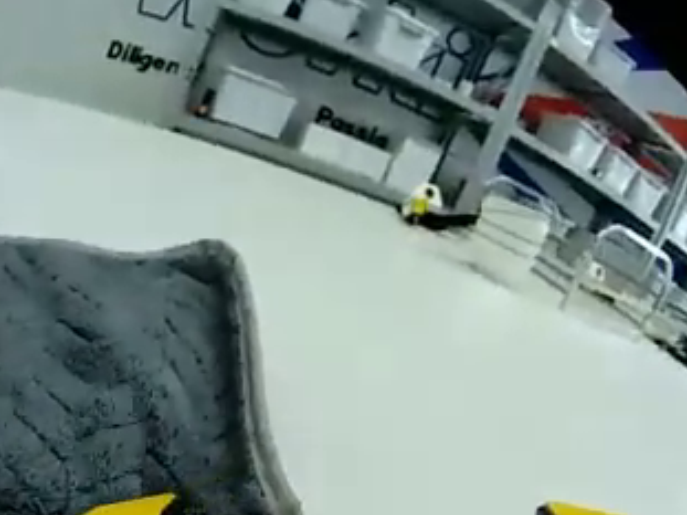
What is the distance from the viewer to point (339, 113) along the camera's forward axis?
266.2 cm

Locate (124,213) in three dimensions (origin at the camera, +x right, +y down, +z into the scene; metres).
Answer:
(-0.175, -0.038, 0.347)

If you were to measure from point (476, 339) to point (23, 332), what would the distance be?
0.34 m

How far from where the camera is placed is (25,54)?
6.662 ft

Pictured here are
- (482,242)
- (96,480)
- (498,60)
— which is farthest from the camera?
(498,60)

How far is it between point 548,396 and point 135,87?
8.693 ft

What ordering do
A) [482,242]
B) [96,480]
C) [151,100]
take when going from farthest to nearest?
[151,100], [482,242], [96,480]

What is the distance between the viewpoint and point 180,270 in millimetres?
205

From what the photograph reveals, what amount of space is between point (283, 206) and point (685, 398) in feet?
2.05

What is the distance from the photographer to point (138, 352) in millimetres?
155

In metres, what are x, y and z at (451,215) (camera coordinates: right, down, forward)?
(0.227, -0.090, 0.969)

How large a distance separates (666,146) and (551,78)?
0.98 meters

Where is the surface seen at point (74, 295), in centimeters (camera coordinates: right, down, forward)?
(-11.4, 1.4, 17.4)

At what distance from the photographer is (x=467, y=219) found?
96.0 cm

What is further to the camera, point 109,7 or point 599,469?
point 109,7

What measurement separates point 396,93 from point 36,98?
7.391 ft

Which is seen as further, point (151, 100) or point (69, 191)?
point (151, 100)

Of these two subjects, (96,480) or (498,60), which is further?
(498,60)

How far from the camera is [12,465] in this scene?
0.319 ft

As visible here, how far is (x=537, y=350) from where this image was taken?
1.441ft

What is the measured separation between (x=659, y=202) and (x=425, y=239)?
288.7 centimetres

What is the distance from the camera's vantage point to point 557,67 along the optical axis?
8.084 ft

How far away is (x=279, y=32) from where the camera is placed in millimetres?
2414
